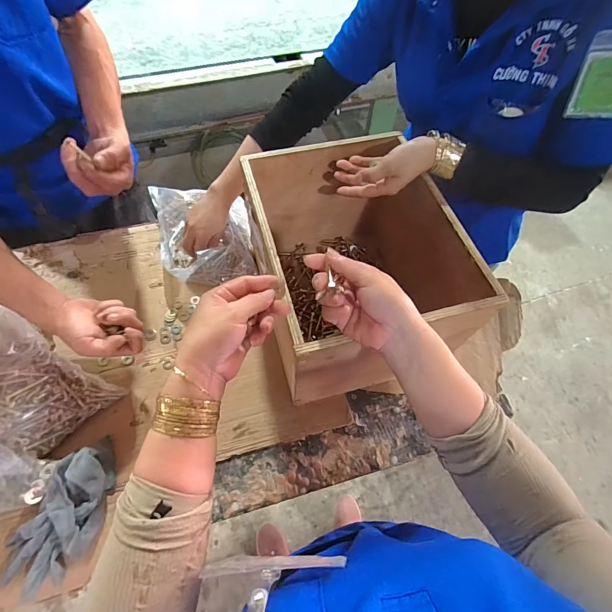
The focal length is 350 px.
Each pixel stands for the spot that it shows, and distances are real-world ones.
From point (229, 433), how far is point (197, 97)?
4.224 ft

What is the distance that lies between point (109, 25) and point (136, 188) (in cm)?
121.6

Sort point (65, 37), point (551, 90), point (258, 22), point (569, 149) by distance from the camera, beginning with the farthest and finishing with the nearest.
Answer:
1. point (258, 22)
2. point (65, 37)
3. point (569, 149)
4. point (551, 90)

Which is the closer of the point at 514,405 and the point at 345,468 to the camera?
the point at 345,468

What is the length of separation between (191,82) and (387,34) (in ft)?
3.20

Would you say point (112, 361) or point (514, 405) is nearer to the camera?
point (112, 361)

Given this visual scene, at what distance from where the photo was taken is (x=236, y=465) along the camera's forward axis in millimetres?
533

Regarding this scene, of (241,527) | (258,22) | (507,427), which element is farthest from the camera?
(258,22)

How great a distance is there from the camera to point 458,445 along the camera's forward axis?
318 millimetres

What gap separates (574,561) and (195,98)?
5.155ft

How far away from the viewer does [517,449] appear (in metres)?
0.31

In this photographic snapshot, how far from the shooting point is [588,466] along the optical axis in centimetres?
140.0

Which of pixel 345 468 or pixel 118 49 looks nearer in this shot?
pixel 345 468

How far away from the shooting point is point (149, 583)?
0.795 ft

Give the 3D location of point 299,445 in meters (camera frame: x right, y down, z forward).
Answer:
(-0.010, 0.221, 0.552)

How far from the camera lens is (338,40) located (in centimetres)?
58.9

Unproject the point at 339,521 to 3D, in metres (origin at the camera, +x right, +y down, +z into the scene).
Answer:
(0.116, 0.742, 1.206)

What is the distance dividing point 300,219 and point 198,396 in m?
0.46

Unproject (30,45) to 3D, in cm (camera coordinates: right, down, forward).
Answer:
(-40.3, -38.0, 49.9)

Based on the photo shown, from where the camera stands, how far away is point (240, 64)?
127.7 centimetres

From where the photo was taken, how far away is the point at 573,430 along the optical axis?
1444 millimetres

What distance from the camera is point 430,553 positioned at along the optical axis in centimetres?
24.5

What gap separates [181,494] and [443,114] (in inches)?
22.96
